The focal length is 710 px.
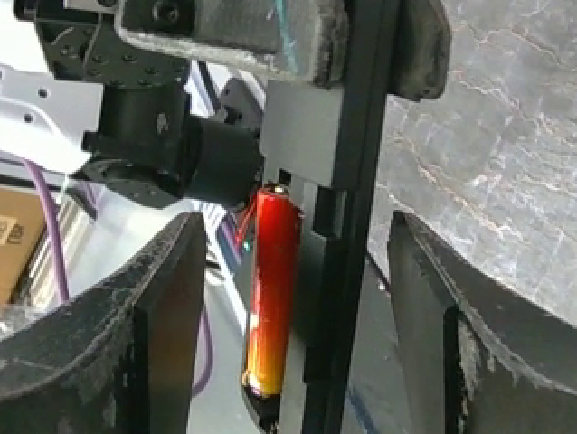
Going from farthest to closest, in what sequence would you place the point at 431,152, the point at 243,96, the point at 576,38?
the point at 243,96, the point at 431,152, the point at 576,38

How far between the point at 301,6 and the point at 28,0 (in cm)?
21.5

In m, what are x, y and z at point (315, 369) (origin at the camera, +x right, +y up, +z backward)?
(0.005, -0.028, -0.134)

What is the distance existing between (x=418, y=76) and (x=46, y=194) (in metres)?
0.406

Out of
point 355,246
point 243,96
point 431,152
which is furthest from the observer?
point 243,96

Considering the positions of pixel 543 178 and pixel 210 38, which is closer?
pixel 210 38

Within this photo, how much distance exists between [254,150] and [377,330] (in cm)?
17.6

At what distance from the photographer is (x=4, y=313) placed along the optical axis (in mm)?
894

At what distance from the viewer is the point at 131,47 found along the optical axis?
29.5 cm

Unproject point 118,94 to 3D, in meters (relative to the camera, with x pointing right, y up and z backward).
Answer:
(-0.110, 0.079, -0.454)

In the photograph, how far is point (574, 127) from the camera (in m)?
0.336

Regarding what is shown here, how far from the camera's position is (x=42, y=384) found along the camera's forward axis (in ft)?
0.222

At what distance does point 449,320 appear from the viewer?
3.56 inches

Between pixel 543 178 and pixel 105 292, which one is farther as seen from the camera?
pixel 543 178

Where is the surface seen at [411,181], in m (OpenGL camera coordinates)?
(0.074, 0.022, -0.423)

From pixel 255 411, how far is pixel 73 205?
82.4 cm

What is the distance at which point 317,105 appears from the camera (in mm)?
127

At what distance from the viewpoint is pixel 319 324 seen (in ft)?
0.433

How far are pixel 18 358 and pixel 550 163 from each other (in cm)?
31.0

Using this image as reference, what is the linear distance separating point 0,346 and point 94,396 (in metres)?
0.021

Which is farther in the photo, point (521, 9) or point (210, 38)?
point (521, 9)

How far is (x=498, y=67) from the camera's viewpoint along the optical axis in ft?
1.246

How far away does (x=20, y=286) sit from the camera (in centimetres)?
104.8
